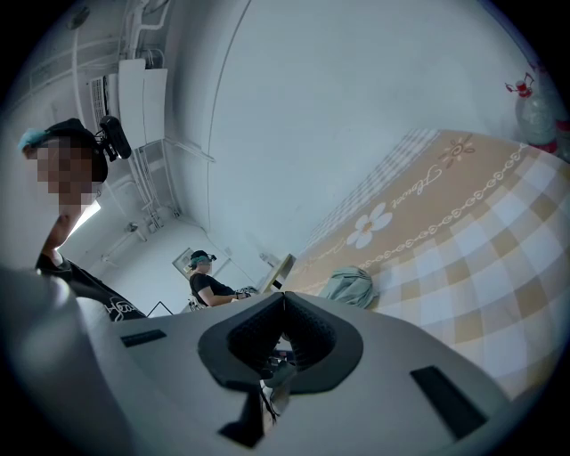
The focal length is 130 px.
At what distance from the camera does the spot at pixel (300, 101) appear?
Looks like 63.4 centimeters.
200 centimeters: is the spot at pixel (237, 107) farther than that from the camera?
no
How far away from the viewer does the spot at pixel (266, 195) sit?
Roughly 112.7 centimeters from the viewpoint.
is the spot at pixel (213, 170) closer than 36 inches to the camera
no
